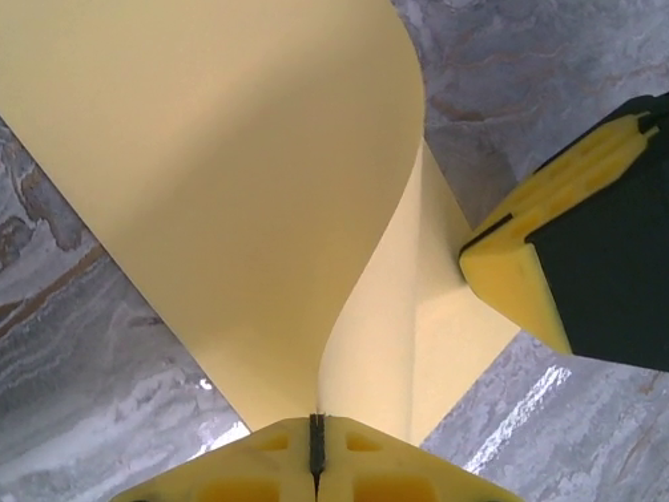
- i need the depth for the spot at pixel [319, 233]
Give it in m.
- approximately 0.147 metres
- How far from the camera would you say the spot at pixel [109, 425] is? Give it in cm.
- approximately 11.9 centimetres
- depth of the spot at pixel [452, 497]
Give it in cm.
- approximately 6.4 centimetres
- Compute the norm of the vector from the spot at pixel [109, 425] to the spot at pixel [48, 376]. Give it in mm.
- approximately 18 millimetres
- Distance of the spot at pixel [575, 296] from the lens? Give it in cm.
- approximately 13.5 centimetres
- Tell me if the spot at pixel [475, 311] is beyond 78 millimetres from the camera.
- yes
